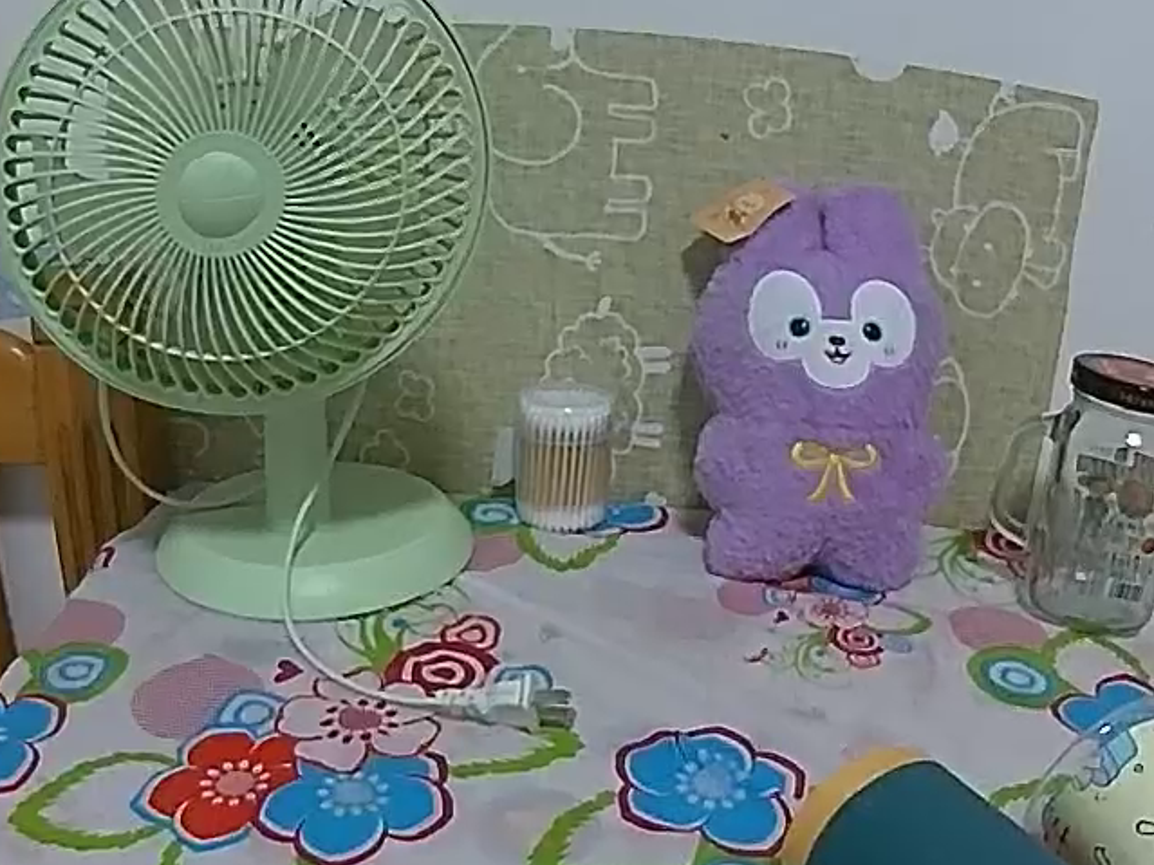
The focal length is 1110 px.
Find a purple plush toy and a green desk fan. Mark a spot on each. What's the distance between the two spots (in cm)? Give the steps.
Purple plush toy: at (813, 344), depth ≈ 56.6 cm
Green desk fan: at (242, 132), depth ≈ 39.1 cm
Gap in the image plane ≈ 25.3 cm
Depth gap = 56.6 − 39.1 = 17.5 cm
Distance = √(gap in the image plane² + depth gap²) = √(25.3² + 17.5²) = 30.8 cm
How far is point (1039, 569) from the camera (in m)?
0.579
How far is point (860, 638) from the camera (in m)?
0.551
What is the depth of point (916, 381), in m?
0.575
